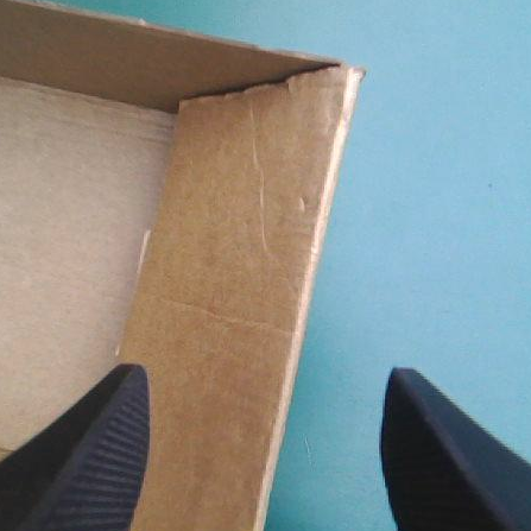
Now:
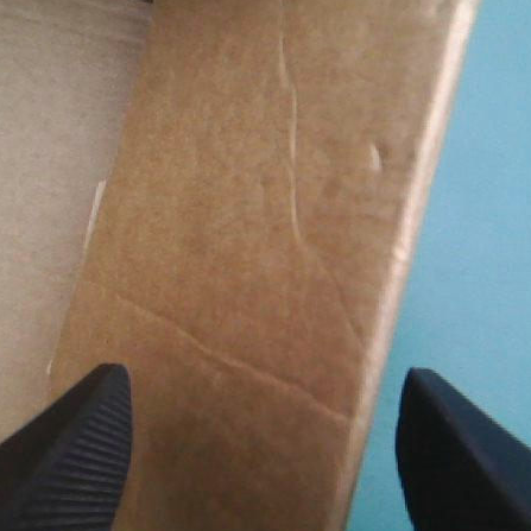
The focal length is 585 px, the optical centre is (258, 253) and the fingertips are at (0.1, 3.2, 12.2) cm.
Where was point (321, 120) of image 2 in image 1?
[276, 186]
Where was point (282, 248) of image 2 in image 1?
[257, 255]
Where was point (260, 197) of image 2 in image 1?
[245, 230]
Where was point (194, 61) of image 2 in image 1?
[204, 154]
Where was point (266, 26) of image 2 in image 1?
[245, 135]
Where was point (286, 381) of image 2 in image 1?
[261, 322]
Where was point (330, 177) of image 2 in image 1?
[281, 216]
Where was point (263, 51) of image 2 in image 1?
[244, 149]
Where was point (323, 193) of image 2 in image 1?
[278, 224]
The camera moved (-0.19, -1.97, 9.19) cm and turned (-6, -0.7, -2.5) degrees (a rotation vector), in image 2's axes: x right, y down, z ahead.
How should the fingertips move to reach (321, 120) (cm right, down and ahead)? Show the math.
Match in image 1: (276, 186)
Lens distortion: small
Corrected for the turn = (276, 186) rotated by (6, 0.7, 2.5) degrees = (288, 124)
Disparity in x = 288 - 321 = -33 px
Pixels from centre = 288 - 258 = 30 px
Depth = (focal length × move right - pixels from centre × move ahead) / disparity = (585 × (-0.19) - 30 × 9.19) / (-33) = (-111.15 - 275.7) / (-33) = -386.85 / (-33) = 11.7 cm
Right of the camera = (x - centre x) × depth / focal length = (321 - 258) × 11.7 / 585 = 1.3 cm
Down from the camera = (y - centre y) × depth / focal length = (120 - 253) × 11.7 / 585 = -2.7 cm
Offset = (right, down, depth) - fingertips = (1.3, -2.7, 11.7) - (0.1, 3.2, 12.2) = (1.2, -5.9, -0.5) cm
Would closing now pinch that exact spot? no
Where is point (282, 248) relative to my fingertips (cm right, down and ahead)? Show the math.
Match in image 1: (257, 255)
Lens distortion: small
Corrected for the turn = (257, 255) rotated by (6, 0.7, 2.5) degrees = (265, 194)
Disparity in y = 194 - 248 = -54 px
Pixels from centre = 194 - 253 = -59 px
Depth = (focal length × move down - pixels from centre × move ahead) / disparity = (585 × (-1.97) - (-59) × 9.19) / (-54) = (-1152.45 - (-542.21)) / (-54) = -610.24 / (-54) = 11.3 cm
Right of the camera = (x - centre x) × depth / focal length = (282 - 258) × 11.3 / 585 = 0.5 cm
Down from the camera = (y - centre y) × depth / focal length = (248 - 253) × 11.3 / 585 = -0.1 cm
Offset = (right, down, depth) - fingertips = (0.5, -0.1, 11.3) - (0.1, 3.2, 12.2) = (0.4, -3.3, -0.9) cm
Would closing now pinch that exact spot? no
